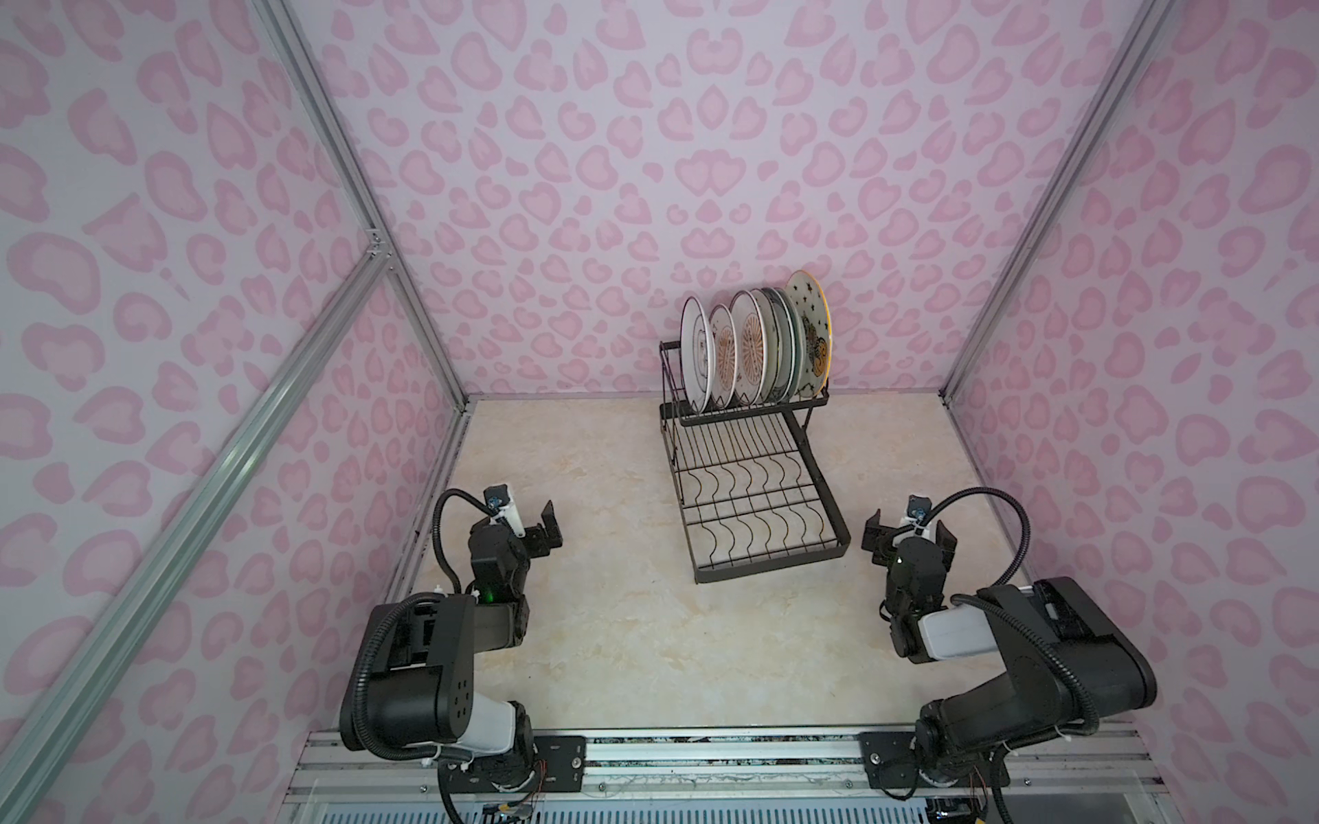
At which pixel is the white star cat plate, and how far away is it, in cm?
(818, 351), 86.8 cm
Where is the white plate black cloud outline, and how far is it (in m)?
(692, 360), 0.947 m
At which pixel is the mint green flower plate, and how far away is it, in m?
(788, 382), 0.841 m
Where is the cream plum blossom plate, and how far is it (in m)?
(769, 385), 0.837 m
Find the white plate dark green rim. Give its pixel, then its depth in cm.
(786, 380), 84.0 cm
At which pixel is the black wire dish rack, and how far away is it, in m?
(756, 494), 1.030 m
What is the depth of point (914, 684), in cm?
82.3
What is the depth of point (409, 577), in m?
0.97
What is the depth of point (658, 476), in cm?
108.2
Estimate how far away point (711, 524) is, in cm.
99.7
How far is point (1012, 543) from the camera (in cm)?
102.7
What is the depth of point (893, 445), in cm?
113.6
